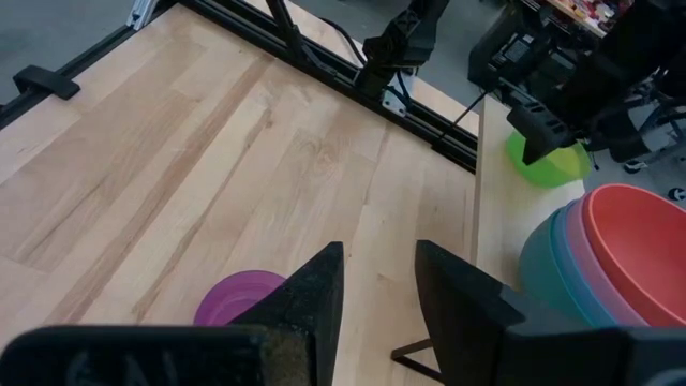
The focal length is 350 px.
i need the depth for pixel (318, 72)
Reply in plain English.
In camera coordinates, pixel (318, 72) has a depth of 62.3 cm.
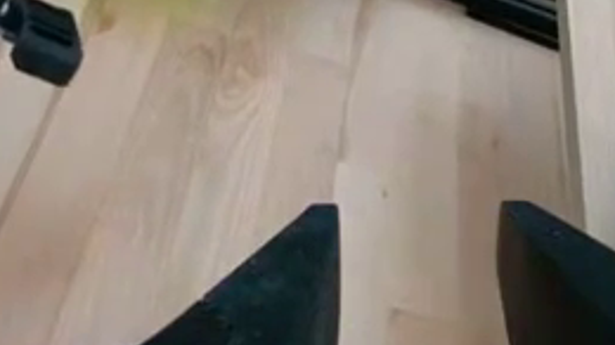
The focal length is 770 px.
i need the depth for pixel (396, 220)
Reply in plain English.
In camera coordinates, pixel (396, 220) has a depth of 52.8 cm.
